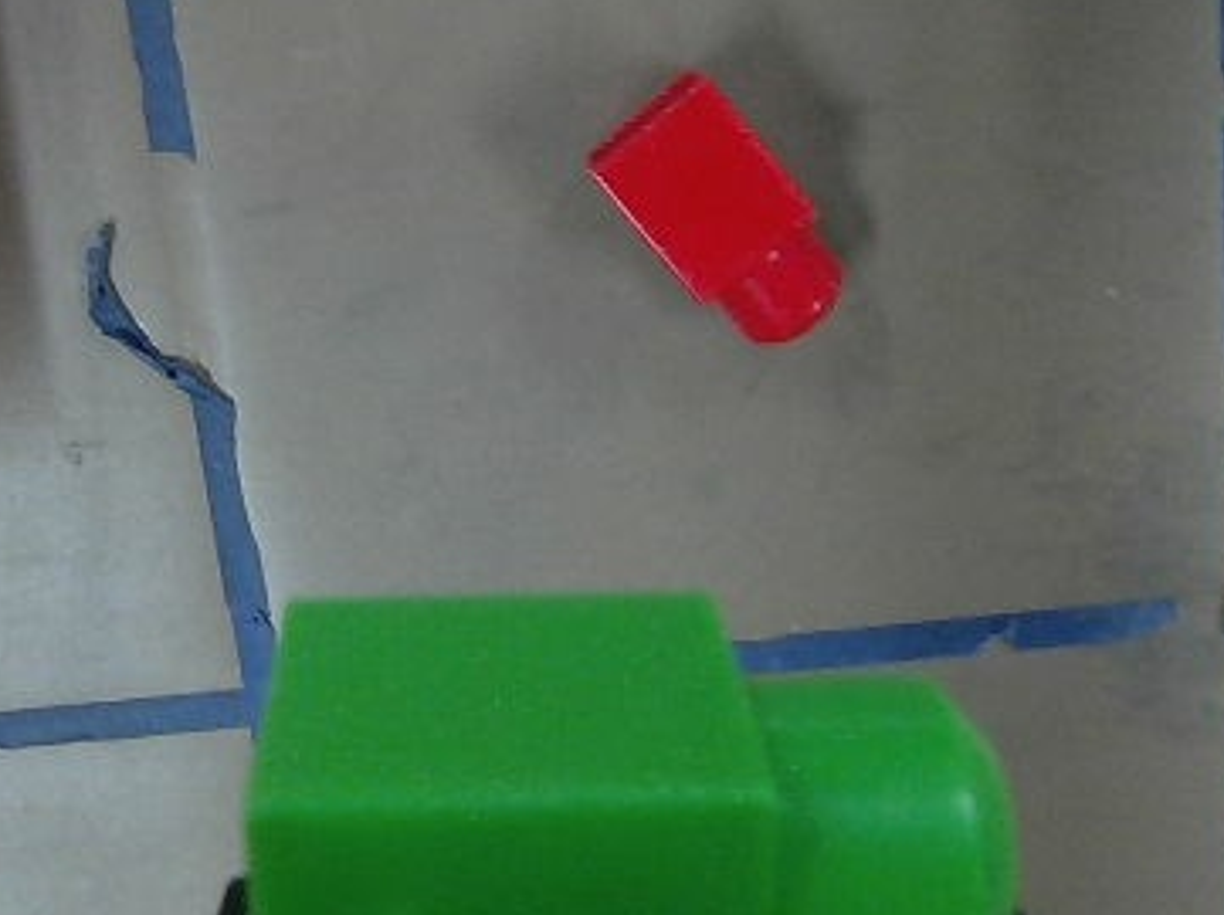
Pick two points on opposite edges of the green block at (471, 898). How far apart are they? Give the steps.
True span: about 3.8 cm
Opposite edges: (252, 898), (774, 898)
Span in the image = 774 - 252 = 522 px
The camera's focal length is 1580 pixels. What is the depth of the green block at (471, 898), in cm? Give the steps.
Distance = focal length * true span / span in the image = 1580 * 3.8 / 522 = 11.5 cm
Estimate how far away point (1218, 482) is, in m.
0.368
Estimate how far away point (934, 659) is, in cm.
38.0
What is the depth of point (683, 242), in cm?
32.7
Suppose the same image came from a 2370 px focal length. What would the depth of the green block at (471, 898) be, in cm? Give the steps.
Distance = focal length * true span / span in the image = 2370 * 3.8 / 522 = 17.3 cm
